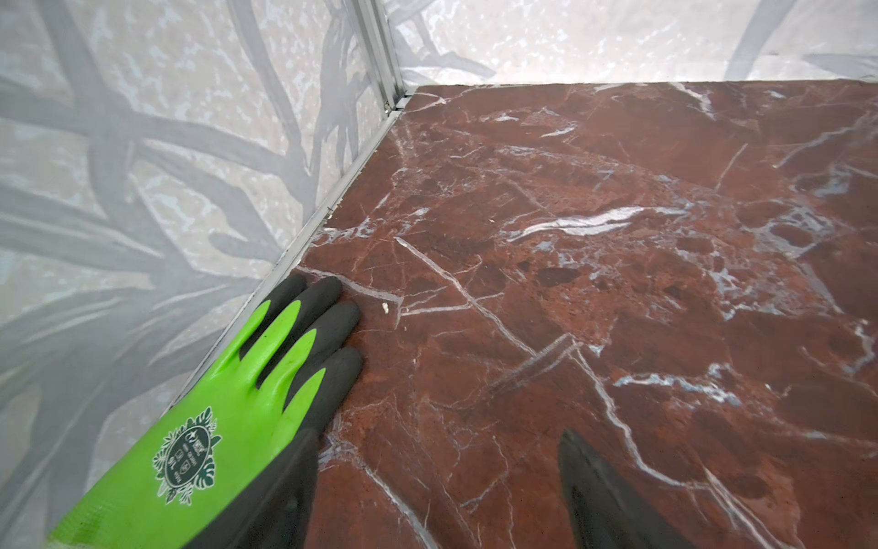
Ignoring left-right and up-down, how far ahead of the fingers along the gripper's pointing direction is the green glove at (x=227, y=405)?
(A) 3.3 cm (B) 6.8 cm (C) 1.6 cm (D) 0.8 cm
Answer:
(B) 6.8 cm
Where is the green glove at (x=227, y=405) left-right relative to the gripper fingers, and how far?
(A) left: 12.4 cm (B) right: 12.4 cm
Answer:
(A) left: 12.4 cm
